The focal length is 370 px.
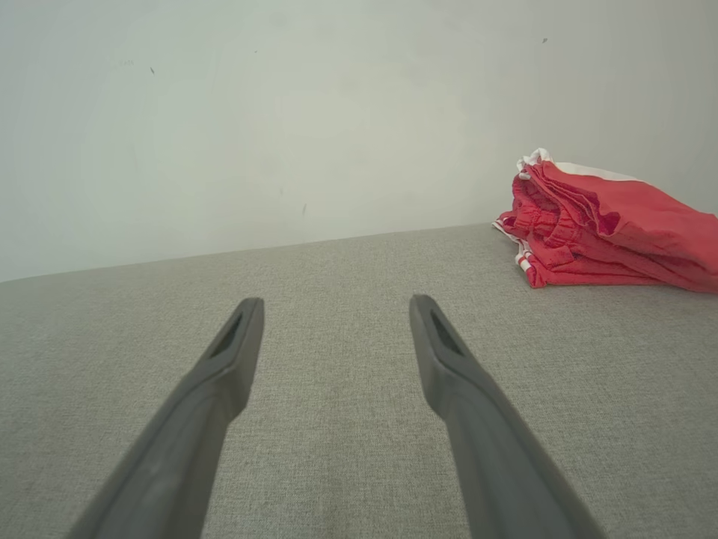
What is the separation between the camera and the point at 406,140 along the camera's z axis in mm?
607

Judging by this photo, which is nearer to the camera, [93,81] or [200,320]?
[200,320]

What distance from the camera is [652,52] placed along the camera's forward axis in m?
0.55

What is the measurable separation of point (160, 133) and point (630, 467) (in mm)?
711

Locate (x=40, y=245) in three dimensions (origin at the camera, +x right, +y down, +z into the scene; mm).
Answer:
(-622, -47, 688)

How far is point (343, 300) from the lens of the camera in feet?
1.12

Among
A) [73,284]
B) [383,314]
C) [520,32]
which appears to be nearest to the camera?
[383,314]

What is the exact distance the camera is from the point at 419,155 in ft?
2.02

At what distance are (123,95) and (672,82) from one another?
849 millimetres

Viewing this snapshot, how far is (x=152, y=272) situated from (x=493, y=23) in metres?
0.58

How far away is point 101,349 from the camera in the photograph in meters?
0.30

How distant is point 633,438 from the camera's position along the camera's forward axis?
197 millimetres

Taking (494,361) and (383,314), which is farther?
(383,314)

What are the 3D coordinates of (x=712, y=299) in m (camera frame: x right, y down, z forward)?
(0.290, 0.024, 0.295)

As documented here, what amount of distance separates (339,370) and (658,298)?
10.63 inches

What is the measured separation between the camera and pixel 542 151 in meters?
0.39

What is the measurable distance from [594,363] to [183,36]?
2.167 ft

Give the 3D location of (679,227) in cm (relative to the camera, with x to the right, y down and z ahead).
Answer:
(25.4, -3.3, 29.1)

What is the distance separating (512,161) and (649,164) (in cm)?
22.8

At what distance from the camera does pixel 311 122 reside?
598 millimetres

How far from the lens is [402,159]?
2.033 feet

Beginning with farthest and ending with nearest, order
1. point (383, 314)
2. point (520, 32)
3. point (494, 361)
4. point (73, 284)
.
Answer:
point (520, 32) → point (73, 284) → point (383, 314) → point (494, 361)
